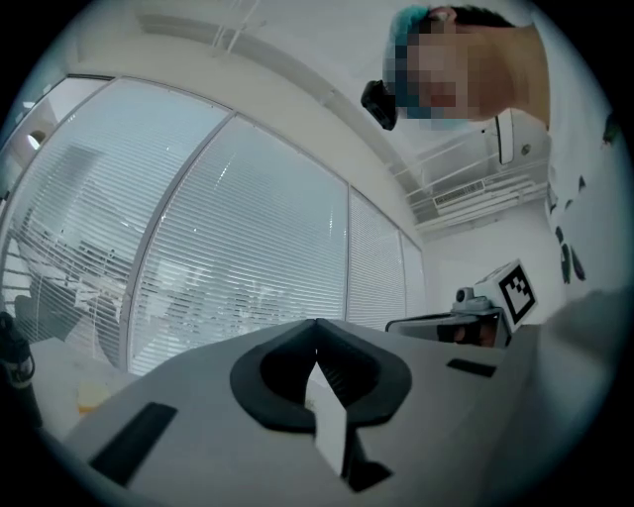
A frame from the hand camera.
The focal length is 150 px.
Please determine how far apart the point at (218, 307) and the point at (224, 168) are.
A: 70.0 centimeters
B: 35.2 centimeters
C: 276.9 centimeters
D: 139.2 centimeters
A
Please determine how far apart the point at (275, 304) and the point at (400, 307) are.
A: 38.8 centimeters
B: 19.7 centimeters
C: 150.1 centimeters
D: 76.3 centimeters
C
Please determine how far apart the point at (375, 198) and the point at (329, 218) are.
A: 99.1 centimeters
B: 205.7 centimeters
A
